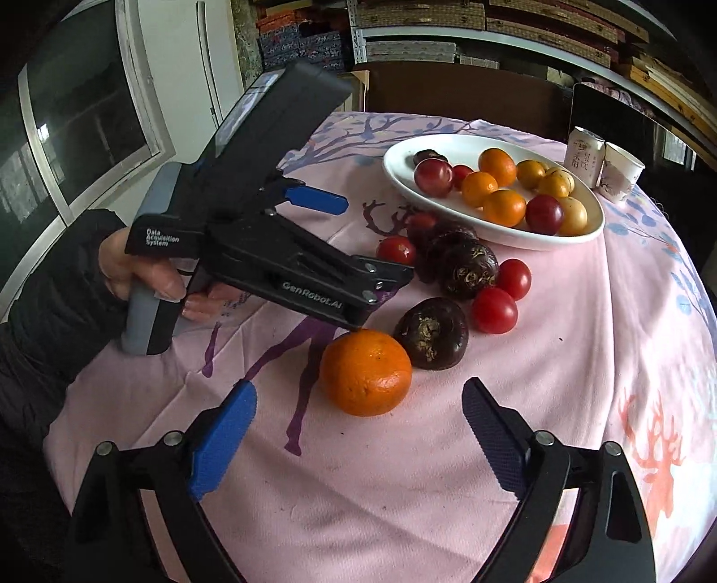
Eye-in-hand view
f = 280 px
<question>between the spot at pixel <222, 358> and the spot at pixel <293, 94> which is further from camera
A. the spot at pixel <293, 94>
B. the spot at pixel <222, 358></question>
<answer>B</answer>
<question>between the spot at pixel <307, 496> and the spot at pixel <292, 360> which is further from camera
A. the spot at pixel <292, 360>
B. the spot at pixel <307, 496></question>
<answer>A</answer>
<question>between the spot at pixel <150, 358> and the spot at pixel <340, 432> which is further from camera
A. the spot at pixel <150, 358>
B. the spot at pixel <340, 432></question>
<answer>A</answer>
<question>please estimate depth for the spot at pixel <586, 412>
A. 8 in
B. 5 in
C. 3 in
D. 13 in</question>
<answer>B</answer>
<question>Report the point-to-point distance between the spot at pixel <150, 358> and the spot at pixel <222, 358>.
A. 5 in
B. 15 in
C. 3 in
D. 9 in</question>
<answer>C</answer>
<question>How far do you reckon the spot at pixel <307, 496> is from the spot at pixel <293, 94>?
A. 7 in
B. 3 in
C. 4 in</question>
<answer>A</answer>
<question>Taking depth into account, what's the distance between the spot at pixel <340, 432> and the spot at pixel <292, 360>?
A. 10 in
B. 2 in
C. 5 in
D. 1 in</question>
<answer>B</answer>
